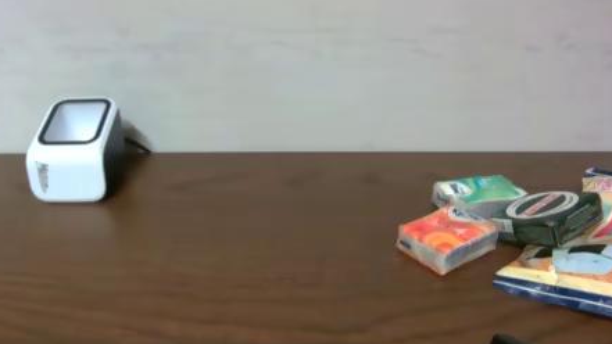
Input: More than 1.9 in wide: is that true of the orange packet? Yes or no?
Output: Yes
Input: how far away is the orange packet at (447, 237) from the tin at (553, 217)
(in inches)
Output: 3.4
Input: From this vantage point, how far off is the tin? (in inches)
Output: 14.6
